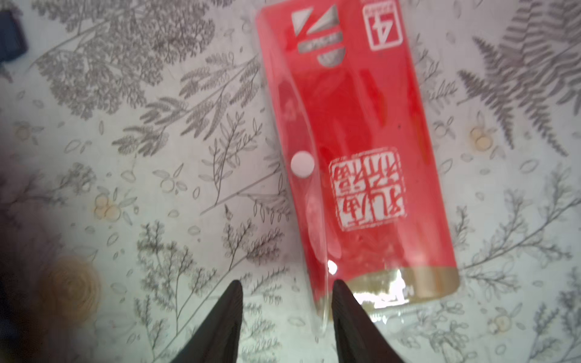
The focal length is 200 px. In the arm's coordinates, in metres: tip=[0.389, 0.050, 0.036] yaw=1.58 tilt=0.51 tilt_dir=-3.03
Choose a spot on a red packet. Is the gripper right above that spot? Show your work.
Red packet: pixel (355, 157)
Spot straight below the gripper: (287, 272)
Gap right in the picture ≈ 0.037 m
Gap up in the picture ≈ 0.061 m
Picture right, in the arm's axes = (cos(yaw), sin(yaw)) = (cos(1.58), sin(1.58)) = (-0.009, 1.000)
Picture up, in the arm's axes = (-sin(yaw), cos(yaw)) = (-1.000, -0.009)
Move = gap right * picture right + gap up * picture up = 0.037 * (-0.009, 1.000) + 0.061 * (-1.000, -0.009) = (-0.061, 0.036) m
Goal = tip + move = (0.389, 0.050) + (-0.061, 0.036) = (0.328, 0.086) m
Length of the move = sqrt((-0.061)^2 + 0.036^2) = 0.071 m
Lined up (within 0.02 m)? 0.071 >= 0.02, so no
